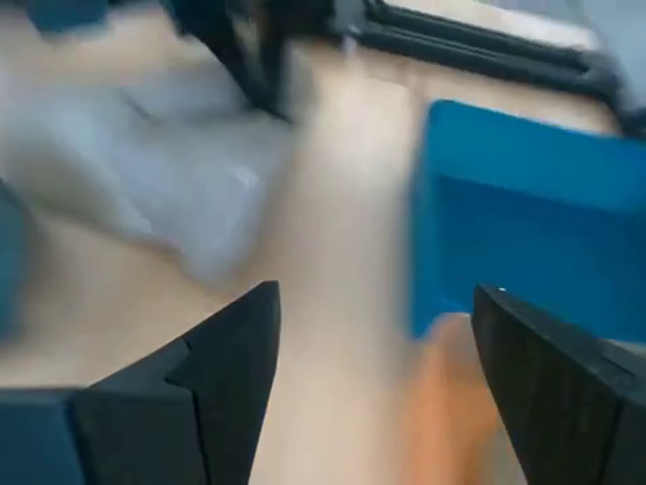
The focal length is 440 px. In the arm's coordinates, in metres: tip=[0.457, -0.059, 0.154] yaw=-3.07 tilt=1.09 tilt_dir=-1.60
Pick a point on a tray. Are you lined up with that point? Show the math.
Tray: at (578, 235)
Spot straight below the gripper: (297, 472)
Error right in the picture ≈ 0.224 m
Error up in the picture ≈ 0.186 m
Picture right, in the arm's axes = (cos(yaw), sin(yaw)) = (cos(-3.07), sin(-3.07)) = (-0.997, -0.072)
Picture up, in the arm's axes = (-sin(yaw), cos(yaw)) = (0.072, -0.997)
Move = error right × picture right + error up × picture up = 0.224 × (-0.997, -0.072) + 0.186 × (0.072, -0.997) = (-0.210, -0.202) m
New position = tip + move = (0.457, -0.059) + (-0.210, -0.202) = (0.247, -0.261) m
Distance to move = √((-0.210)² + (-0.202)²) = 0.291 m
Lined up (within 0.02 m)? 0.291 ≥ 0.02, so no
